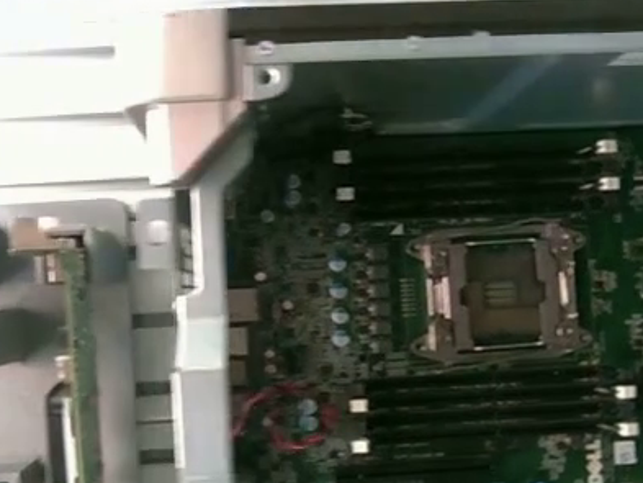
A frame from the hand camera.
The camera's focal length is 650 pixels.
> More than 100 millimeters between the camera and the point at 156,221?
yes
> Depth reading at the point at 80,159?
374 millimeters
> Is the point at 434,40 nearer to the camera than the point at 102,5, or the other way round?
the point at 434,40
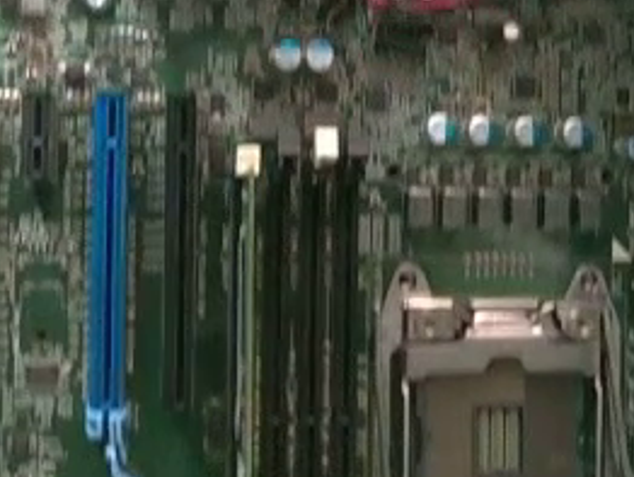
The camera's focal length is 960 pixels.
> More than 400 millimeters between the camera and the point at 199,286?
no
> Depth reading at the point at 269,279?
279 millimeters
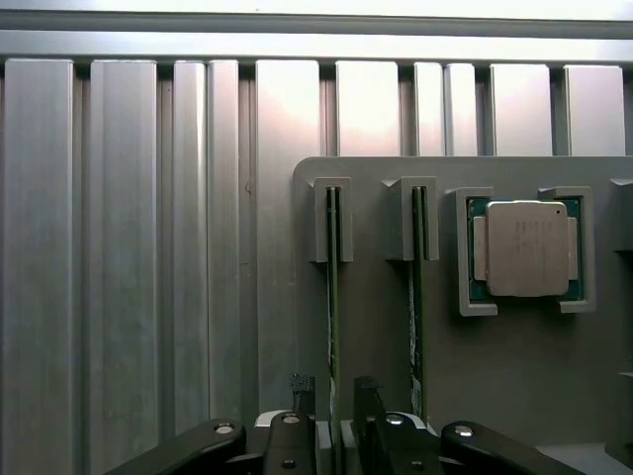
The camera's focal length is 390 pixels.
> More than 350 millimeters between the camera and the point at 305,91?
no
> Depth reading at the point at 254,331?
186 millimeters
